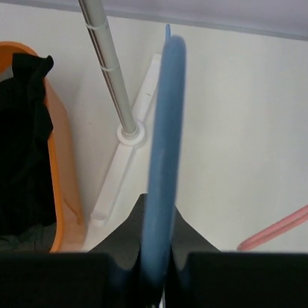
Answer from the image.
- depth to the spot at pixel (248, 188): 537 millimeters
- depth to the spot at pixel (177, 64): 80 millimeters
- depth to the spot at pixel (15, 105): 416 millimeters
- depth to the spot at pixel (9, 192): 452 millimeters
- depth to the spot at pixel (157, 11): 679 millimeters
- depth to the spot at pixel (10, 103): 416 millimeters
